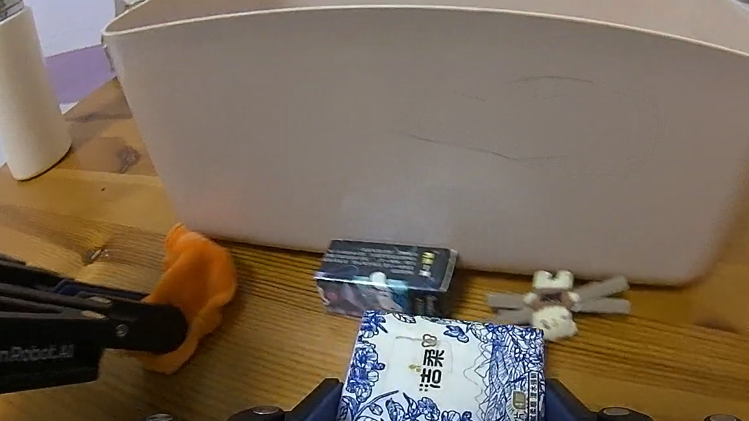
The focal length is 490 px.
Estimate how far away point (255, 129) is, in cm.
16.6
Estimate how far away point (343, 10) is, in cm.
12.5
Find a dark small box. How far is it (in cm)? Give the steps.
Pixel: (360, 277)
Endpoints: (315, 275), (449, 285)
Apparent span = sqrt((449 - 315)^2 + (285 - 275)^2) = 134 px
Actual span ≈ 5.3 cm
Depth = focal length * actual span / apparent span = 490 * 5.3 / 134 = 19.4 cm
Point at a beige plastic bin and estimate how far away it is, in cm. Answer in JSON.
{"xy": [527, 110], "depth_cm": 14.5}
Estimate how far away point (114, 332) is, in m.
0.129
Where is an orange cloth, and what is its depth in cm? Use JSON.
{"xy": [198, 282], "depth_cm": 18.5}
